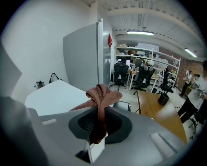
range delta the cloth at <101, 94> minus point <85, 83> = -47 cm.
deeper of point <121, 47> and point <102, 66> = Point <121, 47>.
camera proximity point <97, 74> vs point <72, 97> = Point <72, 97>.
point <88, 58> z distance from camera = 44 cm.
